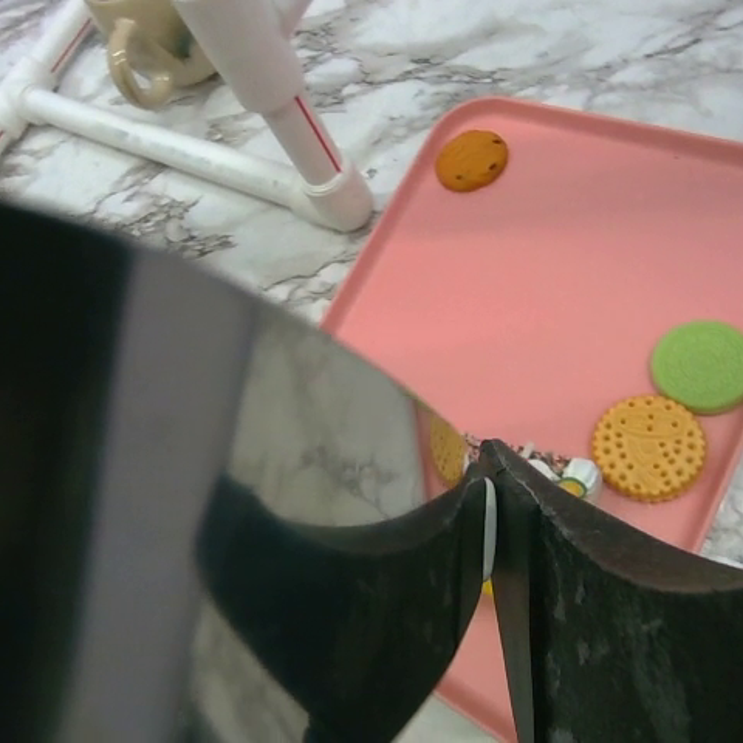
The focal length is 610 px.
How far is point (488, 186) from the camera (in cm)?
35.8
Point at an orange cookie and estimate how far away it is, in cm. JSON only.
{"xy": [472, 160], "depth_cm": 36.1}
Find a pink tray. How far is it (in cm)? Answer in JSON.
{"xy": [612, 265], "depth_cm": 31.7}
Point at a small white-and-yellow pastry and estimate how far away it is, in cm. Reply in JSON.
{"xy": [567, 469], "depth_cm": 25.7}
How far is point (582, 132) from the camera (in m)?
0.348
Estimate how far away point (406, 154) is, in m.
0.391
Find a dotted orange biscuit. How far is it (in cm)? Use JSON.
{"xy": [647, 448], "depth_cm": 27.1}
